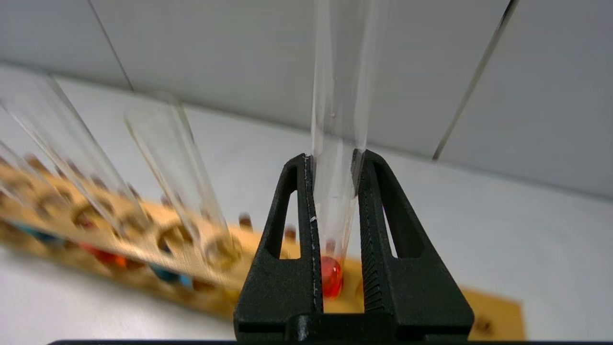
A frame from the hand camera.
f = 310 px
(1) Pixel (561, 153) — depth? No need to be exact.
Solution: 12 inches
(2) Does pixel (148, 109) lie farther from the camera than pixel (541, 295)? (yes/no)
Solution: yes
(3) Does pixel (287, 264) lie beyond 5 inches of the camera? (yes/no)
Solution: no
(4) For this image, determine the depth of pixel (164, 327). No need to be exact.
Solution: 9 inches
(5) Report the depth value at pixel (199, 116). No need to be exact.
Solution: 15 inches
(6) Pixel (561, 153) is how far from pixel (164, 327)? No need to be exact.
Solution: 15 inches
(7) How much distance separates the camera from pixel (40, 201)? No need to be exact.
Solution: 8 inches
